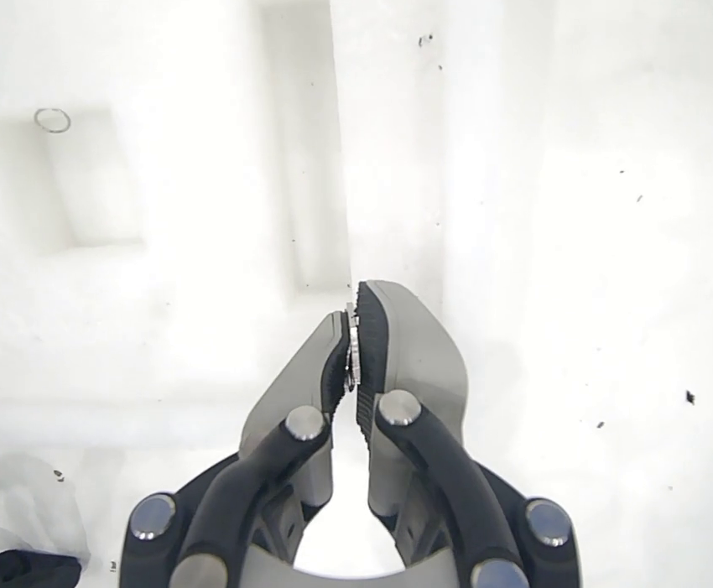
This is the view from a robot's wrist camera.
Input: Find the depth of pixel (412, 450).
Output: About 3.1 inches from the camera.
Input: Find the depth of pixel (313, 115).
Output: About 5.9 inches from the camera.
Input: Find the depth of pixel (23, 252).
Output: About 7.1 inches from the camera.
